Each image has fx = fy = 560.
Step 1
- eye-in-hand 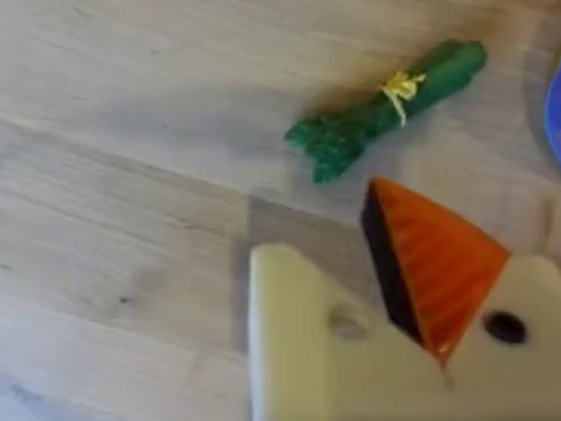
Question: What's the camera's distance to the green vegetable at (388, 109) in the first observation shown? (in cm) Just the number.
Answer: 30.8

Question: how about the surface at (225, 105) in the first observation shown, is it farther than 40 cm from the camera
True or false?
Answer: False

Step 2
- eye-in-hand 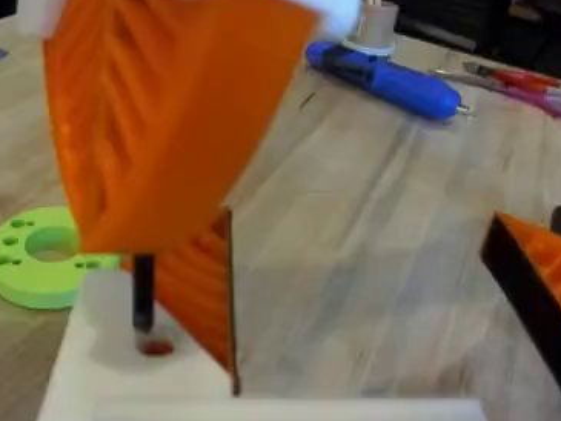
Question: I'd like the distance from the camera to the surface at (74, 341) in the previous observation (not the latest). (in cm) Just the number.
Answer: 30.0

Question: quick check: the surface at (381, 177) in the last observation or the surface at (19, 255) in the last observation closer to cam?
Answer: surface at (19, 255) in the last observation

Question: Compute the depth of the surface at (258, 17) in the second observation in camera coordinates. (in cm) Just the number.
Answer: 7.8

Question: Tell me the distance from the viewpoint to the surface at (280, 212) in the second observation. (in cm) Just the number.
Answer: 48.1

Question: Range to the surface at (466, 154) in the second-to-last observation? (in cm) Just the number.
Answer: 31.7

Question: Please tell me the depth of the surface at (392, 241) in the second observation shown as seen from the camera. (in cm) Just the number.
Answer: 47.7

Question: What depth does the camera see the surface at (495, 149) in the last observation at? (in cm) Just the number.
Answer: 64.8

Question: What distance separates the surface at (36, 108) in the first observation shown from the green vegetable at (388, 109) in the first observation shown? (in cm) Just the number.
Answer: 19.6

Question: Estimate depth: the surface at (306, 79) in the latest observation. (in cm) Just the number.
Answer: 72.0

